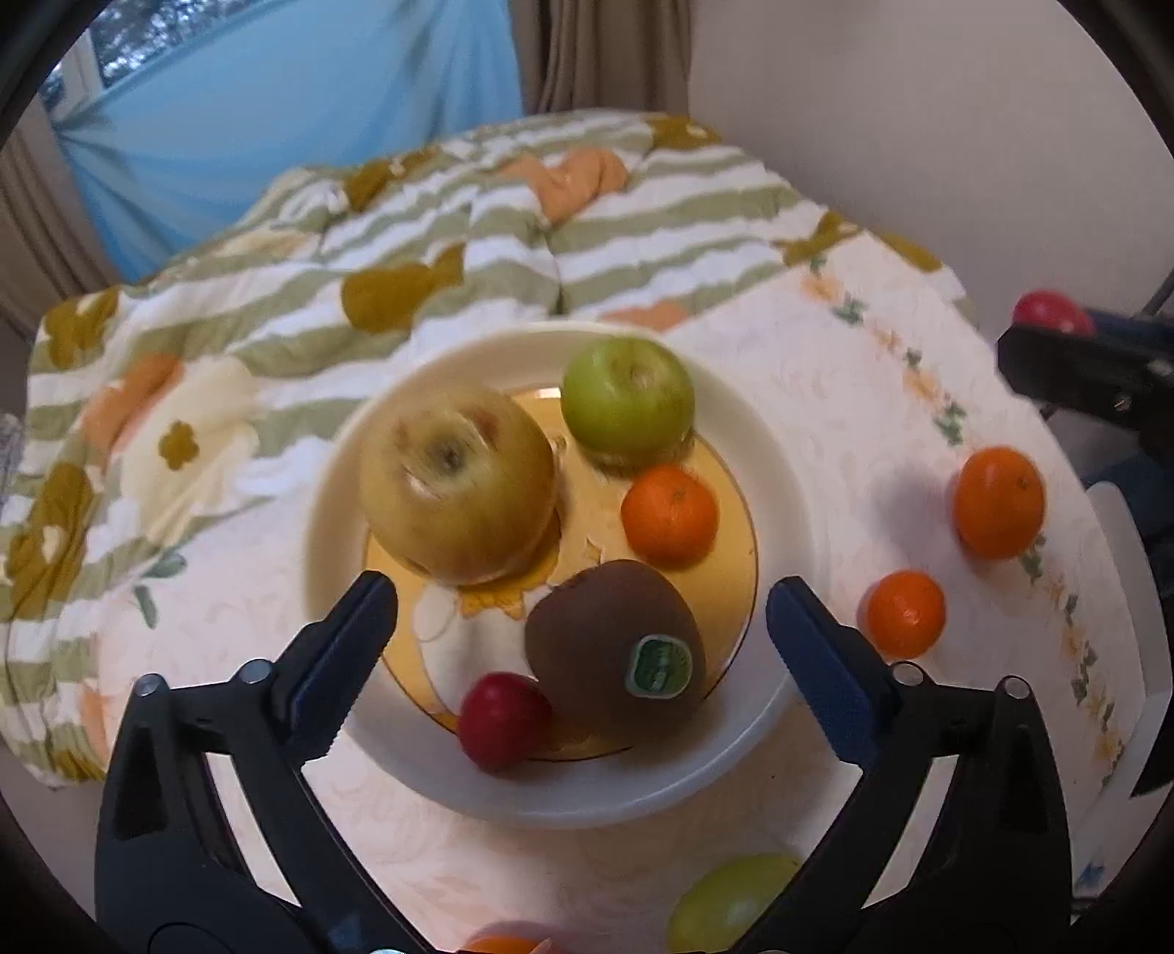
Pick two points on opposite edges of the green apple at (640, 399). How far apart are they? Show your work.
True size ≈ 5.0 cm
Edge pixels: (567, 425), (692, 381)
Size in pixels = √((692 - 567)² + (425 - 381)²) = 133 px
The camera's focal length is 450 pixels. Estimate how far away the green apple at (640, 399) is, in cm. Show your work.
Depth = focal length × true size / size in pixels = 450 × 5.0 / 133 = 16.9 cm
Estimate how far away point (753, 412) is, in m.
0.174
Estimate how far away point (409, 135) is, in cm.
98.5
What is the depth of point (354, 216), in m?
0.715
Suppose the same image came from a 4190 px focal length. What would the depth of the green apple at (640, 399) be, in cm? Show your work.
Depth = focal length × true size / size in pixels = 4190 × 5.0 / 133 = 157.5 cm
